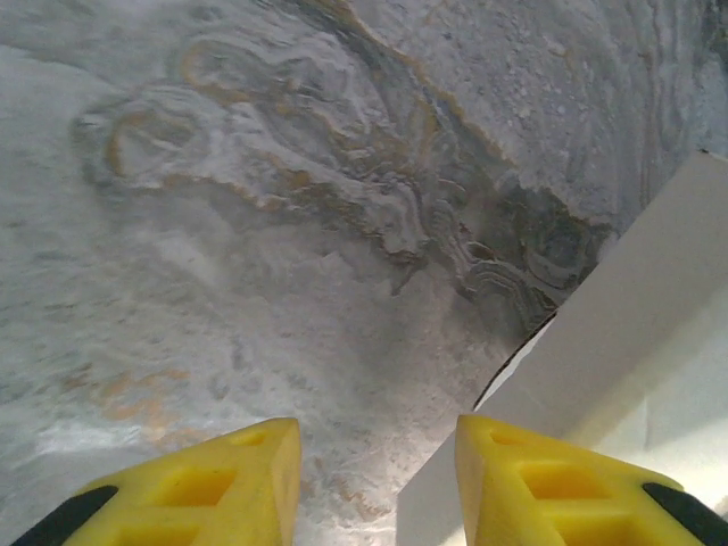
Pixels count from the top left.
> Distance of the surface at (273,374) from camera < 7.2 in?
yes
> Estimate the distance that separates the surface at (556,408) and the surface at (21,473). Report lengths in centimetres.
12.7 cm
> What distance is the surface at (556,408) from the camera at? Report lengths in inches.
4.2 in
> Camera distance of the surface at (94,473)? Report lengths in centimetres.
11.2 cm
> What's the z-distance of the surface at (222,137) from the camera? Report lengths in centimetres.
11.2 cm
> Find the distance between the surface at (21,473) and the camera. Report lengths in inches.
4.1 in
